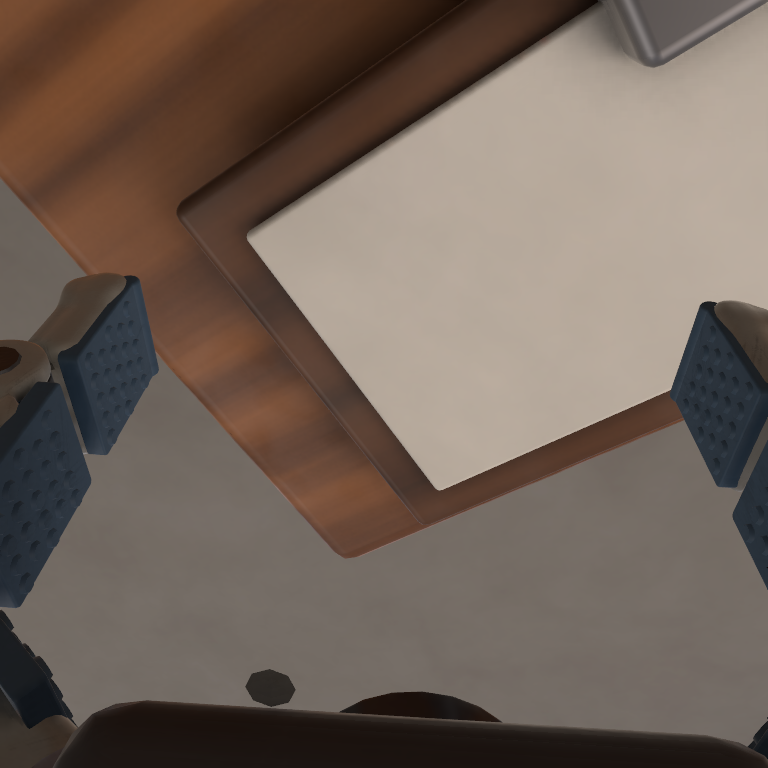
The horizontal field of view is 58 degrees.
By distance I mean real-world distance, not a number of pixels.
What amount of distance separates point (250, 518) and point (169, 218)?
1205 mm

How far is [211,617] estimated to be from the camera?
158.5cm

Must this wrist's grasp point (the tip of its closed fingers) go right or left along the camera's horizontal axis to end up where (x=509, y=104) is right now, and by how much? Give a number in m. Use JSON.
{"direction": "right", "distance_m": 0.032}

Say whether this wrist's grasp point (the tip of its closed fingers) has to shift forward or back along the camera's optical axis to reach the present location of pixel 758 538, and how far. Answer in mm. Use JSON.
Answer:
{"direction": "back", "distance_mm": 33}

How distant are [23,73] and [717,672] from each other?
173.3cm

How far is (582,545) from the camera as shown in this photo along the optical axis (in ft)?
4.538

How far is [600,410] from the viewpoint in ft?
0.858

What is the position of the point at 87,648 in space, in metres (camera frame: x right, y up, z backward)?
(-0.716, -0.639, -1.681)

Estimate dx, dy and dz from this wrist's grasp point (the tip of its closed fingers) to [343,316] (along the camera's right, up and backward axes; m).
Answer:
(-0.021, 0.014, -0.110)

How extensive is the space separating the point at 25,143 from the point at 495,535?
1.243 metres

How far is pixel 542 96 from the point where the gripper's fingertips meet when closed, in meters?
0.109

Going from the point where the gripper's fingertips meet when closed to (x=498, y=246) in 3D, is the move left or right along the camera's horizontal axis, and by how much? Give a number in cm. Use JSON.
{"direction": "right", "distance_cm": 3.2}

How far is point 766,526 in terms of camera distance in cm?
10.5

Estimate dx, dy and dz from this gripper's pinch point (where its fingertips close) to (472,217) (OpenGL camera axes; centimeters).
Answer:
(2.3, 4.4, -8.8)

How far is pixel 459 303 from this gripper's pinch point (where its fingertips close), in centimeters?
10.7

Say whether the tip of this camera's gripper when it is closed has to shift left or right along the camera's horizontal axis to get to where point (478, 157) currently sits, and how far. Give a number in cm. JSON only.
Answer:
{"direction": "right", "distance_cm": 2.3}

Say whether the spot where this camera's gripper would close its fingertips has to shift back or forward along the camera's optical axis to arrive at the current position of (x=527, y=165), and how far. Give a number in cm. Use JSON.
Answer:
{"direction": "forward", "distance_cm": 7.8}

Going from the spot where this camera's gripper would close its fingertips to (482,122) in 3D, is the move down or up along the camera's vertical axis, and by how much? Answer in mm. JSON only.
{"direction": "up", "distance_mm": 70}

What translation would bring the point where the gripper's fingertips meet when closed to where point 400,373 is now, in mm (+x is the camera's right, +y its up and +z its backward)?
(0, -6, -120)

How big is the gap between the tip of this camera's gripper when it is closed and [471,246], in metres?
0.102
